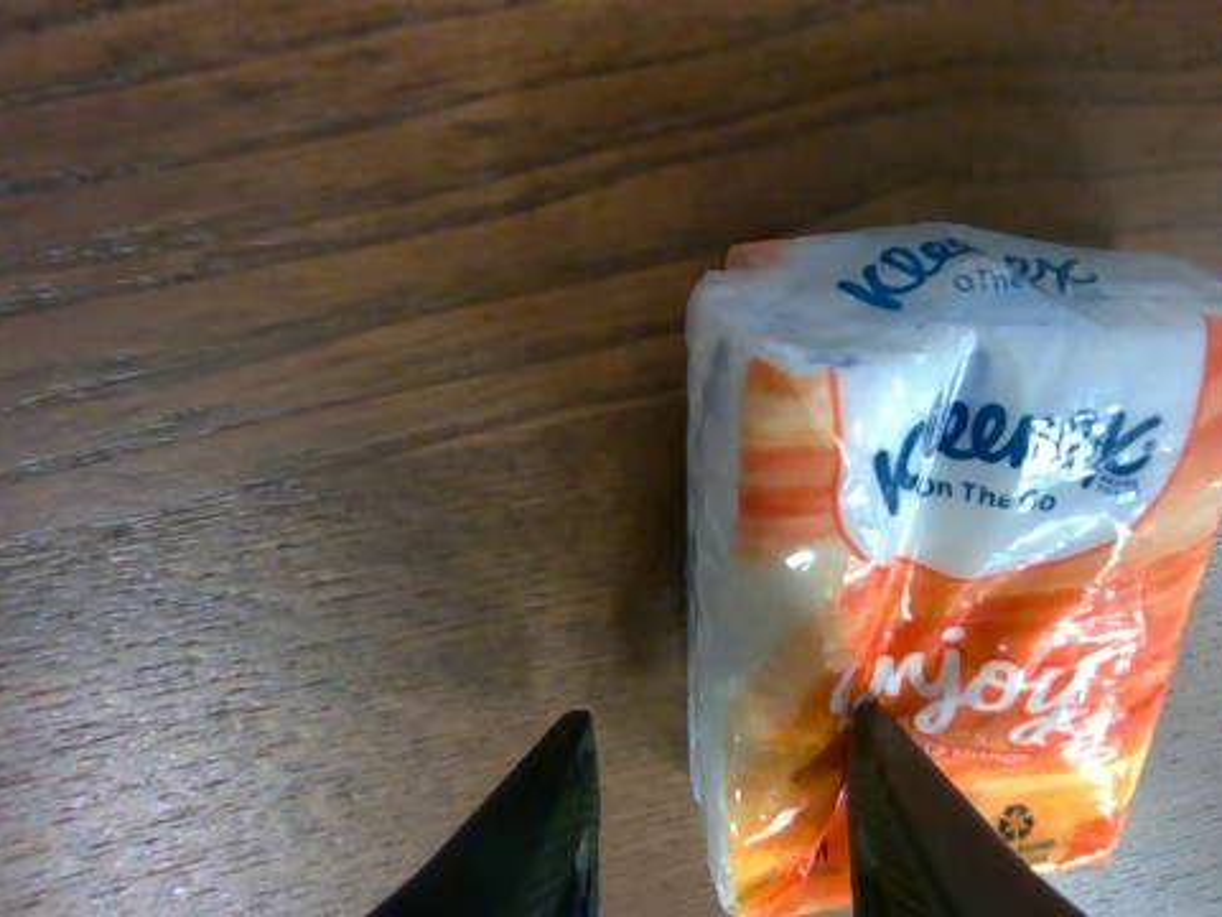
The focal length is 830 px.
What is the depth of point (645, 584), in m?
0.102
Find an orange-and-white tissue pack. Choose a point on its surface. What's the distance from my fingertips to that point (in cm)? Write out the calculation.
Where the fingertips would meet: at (721, 752), depth ≈ 9.5 cm
Orange-and-white tissue pack: at (973, 393), depth ≈ 6.7 cm
Ahead = object depth − fingertip depth = 6.7 − 9.5 = -2.8 cm
Right of the fingertips ≈ 2.1 cm
Down from the fingertips ≈ -3.9 cm
Distance = √(ahead² + right² + down²) = √((-2.8)² + 2.1² + (-3.9)²) = 5.2 cm
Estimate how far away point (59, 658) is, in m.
0.090
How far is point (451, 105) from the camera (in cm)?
7.5
